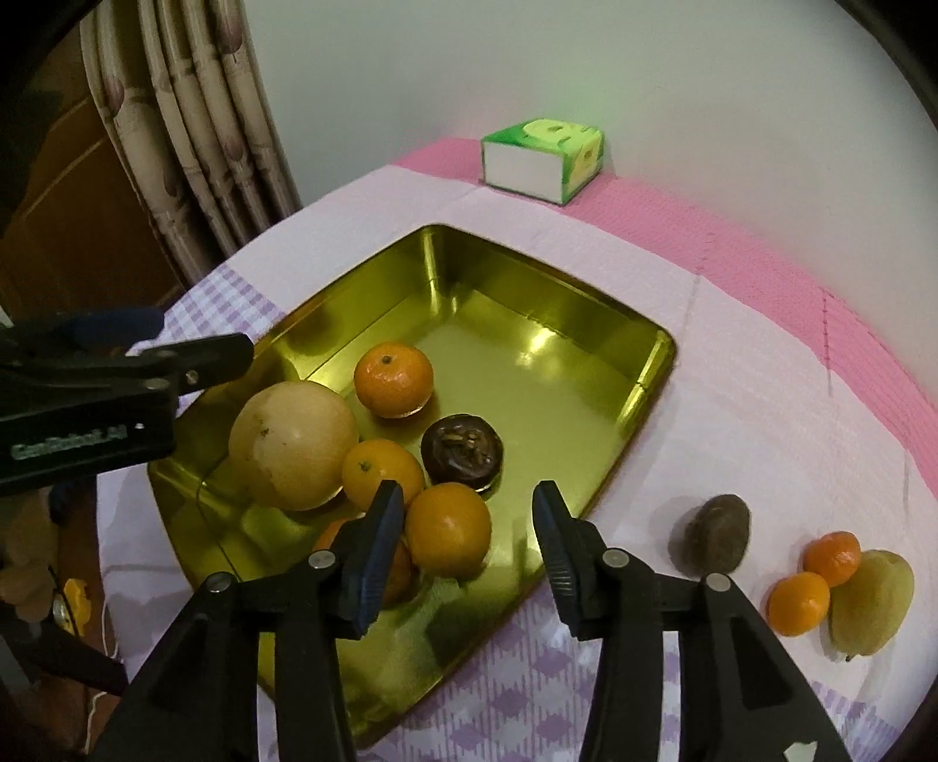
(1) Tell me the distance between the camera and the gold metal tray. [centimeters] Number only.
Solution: 18.0
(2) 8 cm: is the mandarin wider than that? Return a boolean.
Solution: False
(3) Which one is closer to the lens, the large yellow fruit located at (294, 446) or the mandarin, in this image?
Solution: large yellow fruit
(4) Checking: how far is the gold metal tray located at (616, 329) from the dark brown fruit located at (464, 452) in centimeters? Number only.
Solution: 10.4
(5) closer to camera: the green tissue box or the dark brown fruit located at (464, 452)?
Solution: dark brown fruit
